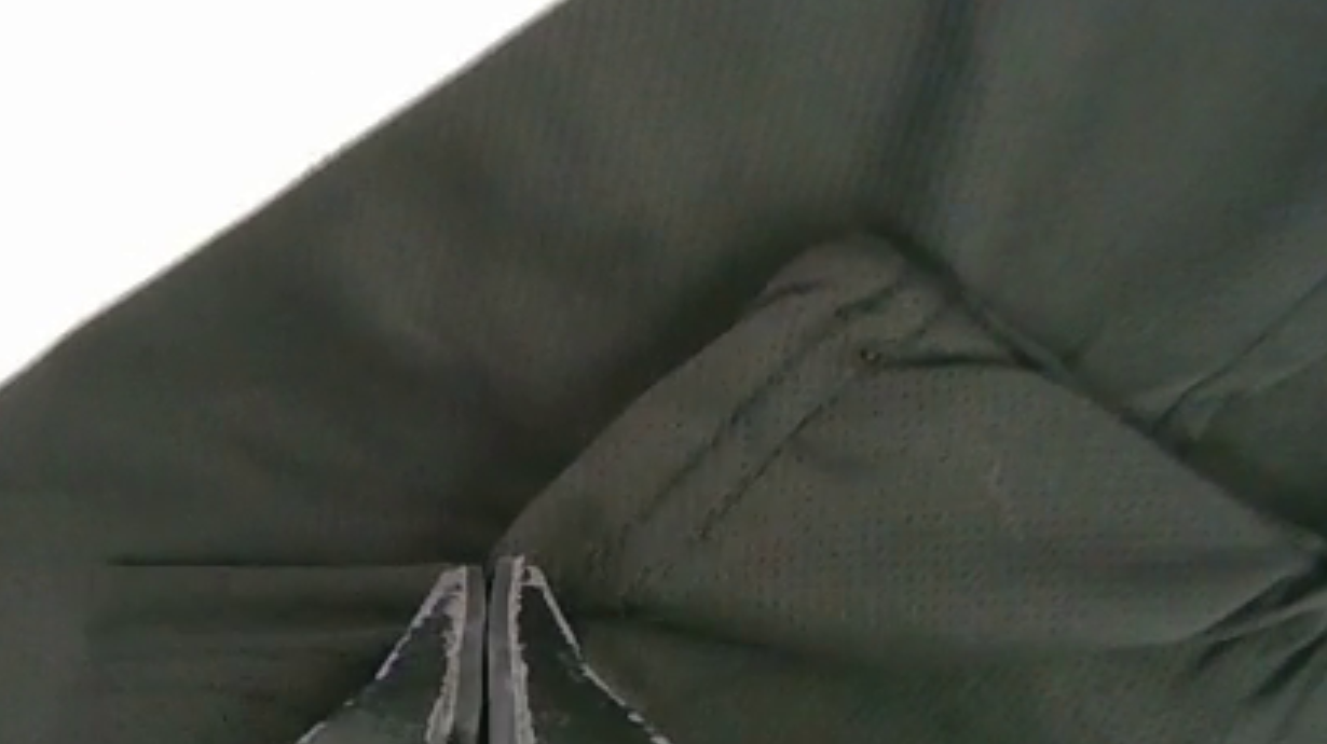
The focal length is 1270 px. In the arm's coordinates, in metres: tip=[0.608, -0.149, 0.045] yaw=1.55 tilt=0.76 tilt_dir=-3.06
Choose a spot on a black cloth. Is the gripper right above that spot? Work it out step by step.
Black cloth: at (953, 299)
Going straight down, the gripper lands at: (501, 569)
Gap right in the image ≈ 0.057 m
Gap up in the image ≈ 0.035 m
Image right, in the arm's axes = (cos(yaw), sin(yaw)) = (cos(1.55), sin(1.55)) = (0.021, 1.000)
Image up, in the arm's axes = (-sin(yaw), cos(yaw)) = (-1.000, 0.021)
Move = gap right * image right + gap up * image up = 0.057 * (0.021, 1.000) + 0.035 * (-1.000, 0.021) = (-0.034, 0.058) m
Goal = tip + move = (0.608, -0.149) + (-0.034, 0.058) = (0.574, -0.091) m
Distance to move = sqrt((-0.034)^2 + 0.058^2) = 0.067 m
Lined up (within 0.02 m)? 0.067 >= 0.02, so no
